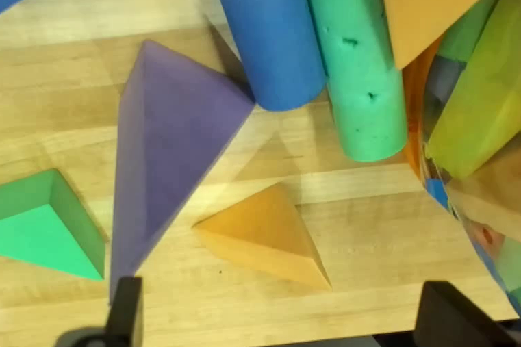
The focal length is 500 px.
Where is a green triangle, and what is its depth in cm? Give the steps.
Location: (29, 224)
Opposite edges: (22, 260), (45, 171)
Size in the image = √((45 - 22)² + (260 - 171)²) = 92 px
Physical size ≈ 5.7 cm
Depth = focal length × physical size / size in the image = 500 × 5.7 / 92 = 31.0 cm
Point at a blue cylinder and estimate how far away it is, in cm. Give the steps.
Location: (270, 18)
Opposite edges: (240, 56), (315, 36)
Size in the image = √((315 - 240)² + (56 - 36)²) = 78 px
Physical size ≈ 3.7 cm
Depth = focal length × physical size / size in the image = 500 × 3.7 / 78 = 23.7 cm
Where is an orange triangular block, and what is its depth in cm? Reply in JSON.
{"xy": [255, 234], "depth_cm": 31.9}
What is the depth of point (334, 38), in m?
0.240
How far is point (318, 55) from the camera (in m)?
0.249
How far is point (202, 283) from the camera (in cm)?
40.4
